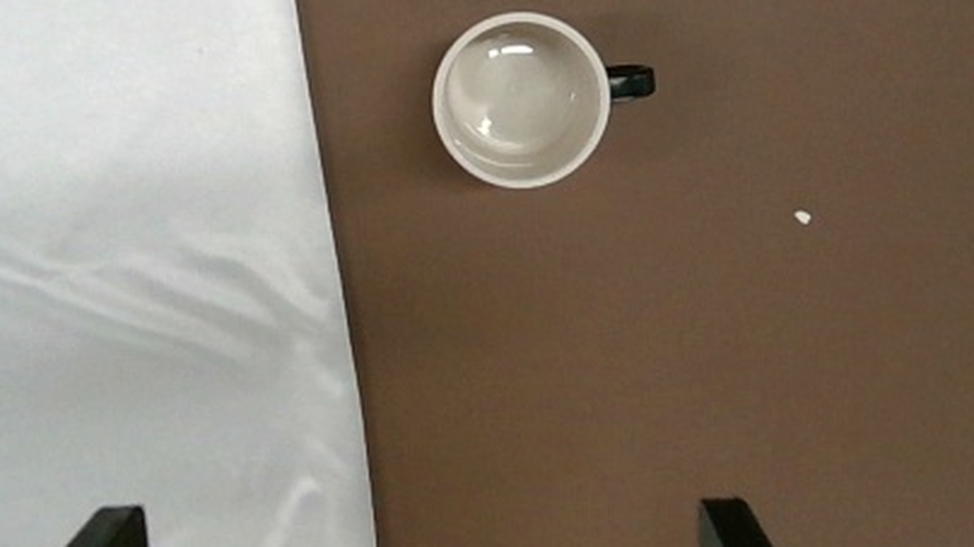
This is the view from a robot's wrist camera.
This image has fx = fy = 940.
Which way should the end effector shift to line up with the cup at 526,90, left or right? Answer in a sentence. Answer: To grasp the cup at 526,90, the jaws have to slide right.
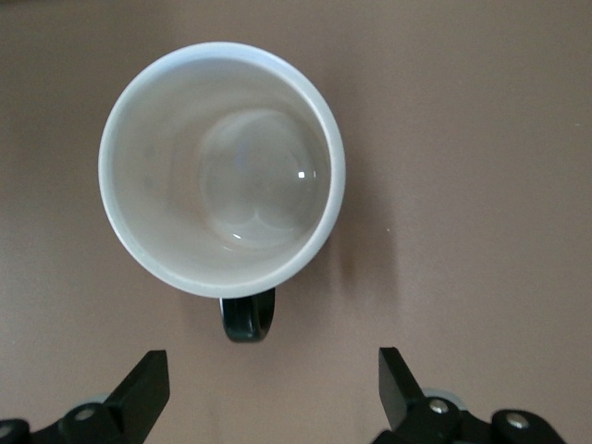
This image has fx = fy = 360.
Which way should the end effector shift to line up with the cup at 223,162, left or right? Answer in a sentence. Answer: To grasp the cup at 223,162, the jaws have to slide left.
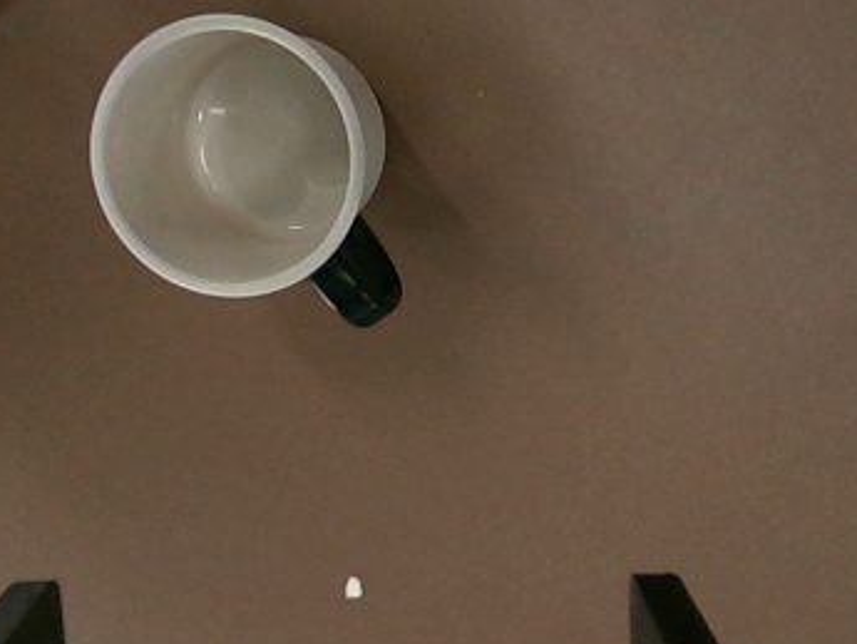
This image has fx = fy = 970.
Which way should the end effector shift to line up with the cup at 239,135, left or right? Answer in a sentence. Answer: To grasp the cup at 239,135, the jaws have to slide left.
